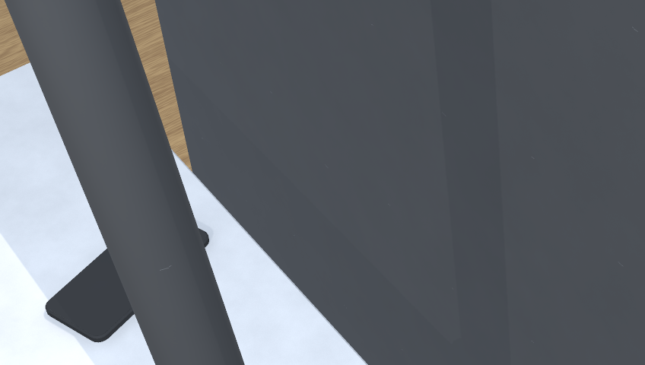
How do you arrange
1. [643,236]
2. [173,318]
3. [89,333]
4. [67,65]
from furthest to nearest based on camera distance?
1. [89,333]
2. [643,236]
3. [173,318]
4. [67,65]

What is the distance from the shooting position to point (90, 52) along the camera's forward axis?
60.2cm

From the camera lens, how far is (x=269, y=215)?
5.258 feet

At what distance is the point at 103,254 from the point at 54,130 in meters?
0.200

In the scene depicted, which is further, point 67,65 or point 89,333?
point 89,333

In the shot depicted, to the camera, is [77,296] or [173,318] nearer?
[173,318]

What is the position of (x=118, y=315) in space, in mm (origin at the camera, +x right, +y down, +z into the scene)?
(-177, 115, 1260)

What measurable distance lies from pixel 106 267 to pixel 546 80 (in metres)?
0.503

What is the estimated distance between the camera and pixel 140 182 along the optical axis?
65.8 centimetres

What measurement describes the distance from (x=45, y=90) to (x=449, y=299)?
0.701 metres

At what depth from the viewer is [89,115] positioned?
24.57 inches

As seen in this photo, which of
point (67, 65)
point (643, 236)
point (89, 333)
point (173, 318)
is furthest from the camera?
point (89, 333)

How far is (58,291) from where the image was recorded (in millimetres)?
1288

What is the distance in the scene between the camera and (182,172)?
139.8 cm

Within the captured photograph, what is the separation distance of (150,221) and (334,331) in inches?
22.66

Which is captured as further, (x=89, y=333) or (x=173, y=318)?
(x=89, y=333)

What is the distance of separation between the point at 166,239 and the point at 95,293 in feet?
2.006

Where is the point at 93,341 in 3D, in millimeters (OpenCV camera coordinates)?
(-197, 136, 1250)

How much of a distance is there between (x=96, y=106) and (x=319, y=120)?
731mm

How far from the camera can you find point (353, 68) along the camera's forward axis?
1226mm

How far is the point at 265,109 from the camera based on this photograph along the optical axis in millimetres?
1458

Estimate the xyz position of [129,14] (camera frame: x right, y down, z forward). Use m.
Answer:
(-0.396, -0.346, 2.988)

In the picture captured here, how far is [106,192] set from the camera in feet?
2.165
